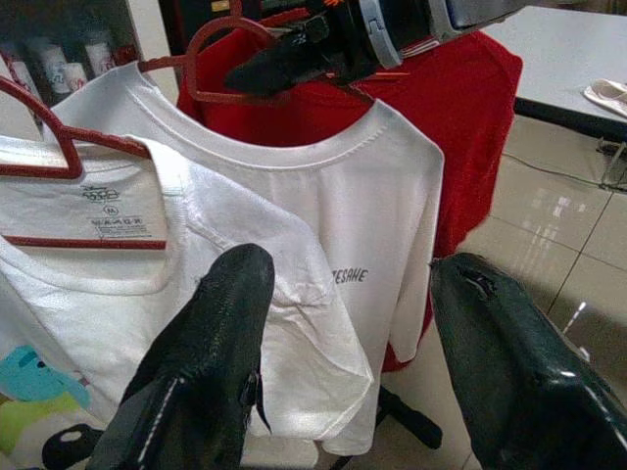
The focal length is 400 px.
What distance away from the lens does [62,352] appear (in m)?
0.333

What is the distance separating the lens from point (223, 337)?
0.067 metres

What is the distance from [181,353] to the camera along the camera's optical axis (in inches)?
2.48

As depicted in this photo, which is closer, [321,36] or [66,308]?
[321,36]

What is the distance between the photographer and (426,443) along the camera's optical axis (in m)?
0.861

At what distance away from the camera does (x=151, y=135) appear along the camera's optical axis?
32.2cm

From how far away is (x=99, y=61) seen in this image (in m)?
0.816

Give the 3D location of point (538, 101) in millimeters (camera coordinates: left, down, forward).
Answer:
(-259, -159, 470)

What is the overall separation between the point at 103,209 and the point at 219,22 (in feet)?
0.502

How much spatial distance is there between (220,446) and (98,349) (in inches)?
11.84

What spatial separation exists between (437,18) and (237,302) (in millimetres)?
216

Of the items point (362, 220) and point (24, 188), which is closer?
point (24, 188)

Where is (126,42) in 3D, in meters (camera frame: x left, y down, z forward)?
(0.383, -0.390, 0.802)

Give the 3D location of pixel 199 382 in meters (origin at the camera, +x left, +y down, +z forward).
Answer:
(0.018, 0.022, 0.060)

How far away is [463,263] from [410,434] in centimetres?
91.3

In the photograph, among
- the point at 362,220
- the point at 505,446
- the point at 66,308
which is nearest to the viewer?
the point at 505,446

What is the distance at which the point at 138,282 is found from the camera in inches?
11.71

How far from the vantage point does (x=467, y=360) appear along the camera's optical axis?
7.9cm

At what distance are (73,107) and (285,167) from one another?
0.558 feet

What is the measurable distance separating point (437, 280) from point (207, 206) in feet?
0.645

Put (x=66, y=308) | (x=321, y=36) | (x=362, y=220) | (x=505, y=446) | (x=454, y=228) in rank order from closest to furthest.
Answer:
(x=505, y=446)
(x=321, y=36)
(x=66, y=308)
(x=362, y=220)
(x=454, y=228)

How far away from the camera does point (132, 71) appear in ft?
0.991

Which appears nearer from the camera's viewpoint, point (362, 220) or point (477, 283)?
point (477, 283)
